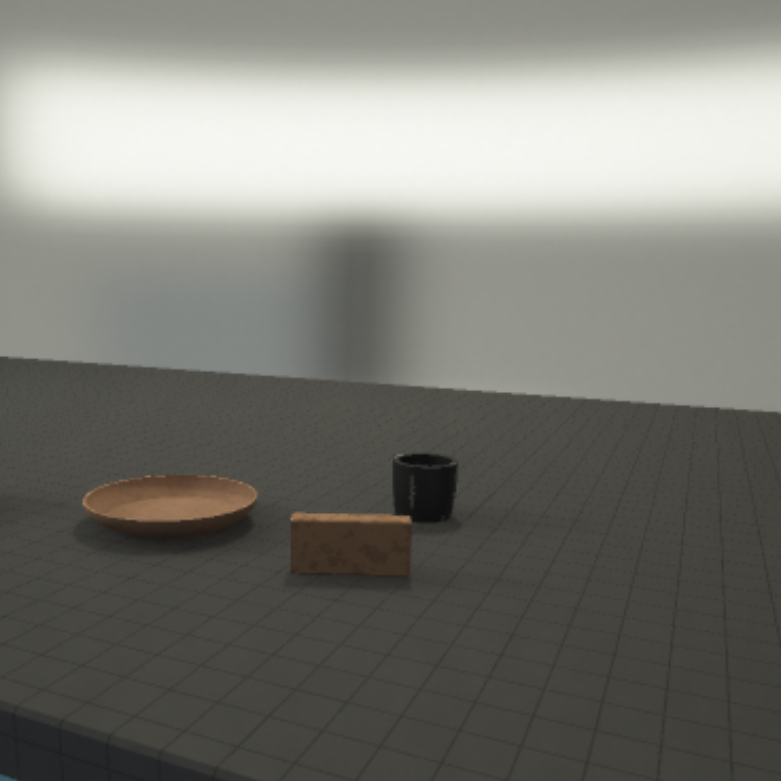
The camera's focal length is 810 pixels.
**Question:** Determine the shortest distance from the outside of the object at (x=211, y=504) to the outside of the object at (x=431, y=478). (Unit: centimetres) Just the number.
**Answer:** 8

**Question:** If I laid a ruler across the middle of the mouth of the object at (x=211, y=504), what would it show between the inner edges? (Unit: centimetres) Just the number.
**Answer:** 10

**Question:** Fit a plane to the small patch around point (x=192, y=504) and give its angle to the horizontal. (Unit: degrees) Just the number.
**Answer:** 2

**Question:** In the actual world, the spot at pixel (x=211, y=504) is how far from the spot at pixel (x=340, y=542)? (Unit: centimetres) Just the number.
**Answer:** 13

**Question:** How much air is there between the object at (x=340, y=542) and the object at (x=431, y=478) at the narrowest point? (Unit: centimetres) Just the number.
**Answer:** 8

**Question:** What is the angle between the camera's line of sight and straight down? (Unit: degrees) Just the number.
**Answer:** 82

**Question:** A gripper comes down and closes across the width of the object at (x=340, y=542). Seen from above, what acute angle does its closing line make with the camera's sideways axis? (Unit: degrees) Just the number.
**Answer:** 87

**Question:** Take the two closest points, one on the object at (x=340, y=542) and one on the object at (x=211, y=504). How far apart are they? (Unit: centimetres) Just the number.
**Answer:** 5

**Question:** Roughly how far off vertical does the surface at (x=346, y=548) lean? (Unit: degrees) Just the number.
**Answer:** 0

